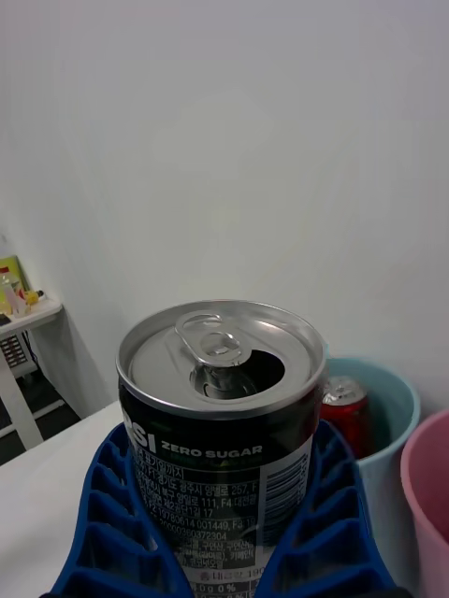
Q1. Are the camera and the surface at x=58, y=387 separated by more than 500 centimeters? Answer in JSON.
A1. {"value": false}

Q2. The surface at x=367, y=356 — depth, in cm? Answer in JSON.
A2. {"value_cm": 40}

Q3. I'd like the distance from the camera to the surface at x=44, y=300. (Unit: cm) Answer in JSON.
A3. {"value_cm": 169}

